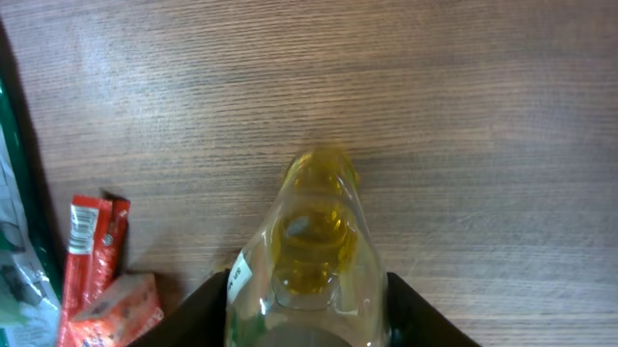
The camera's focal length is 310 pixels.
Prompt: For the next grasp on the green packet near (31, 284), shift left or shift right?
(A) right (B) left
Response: B

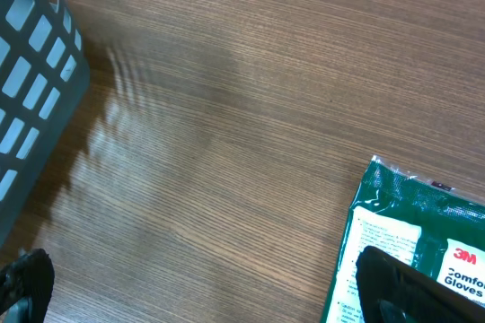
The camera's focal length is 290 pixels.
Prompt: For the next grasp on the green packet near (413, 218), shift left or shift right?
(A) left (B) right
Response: B

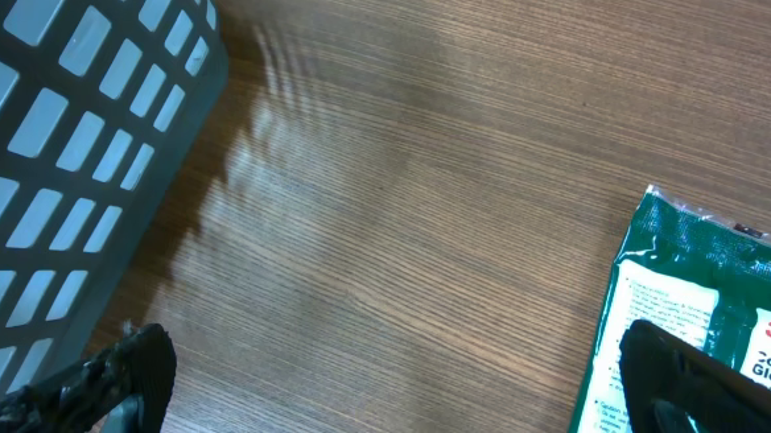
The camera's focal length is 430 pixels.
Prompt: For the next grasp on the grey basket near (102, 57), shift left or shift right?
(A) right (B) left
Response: B

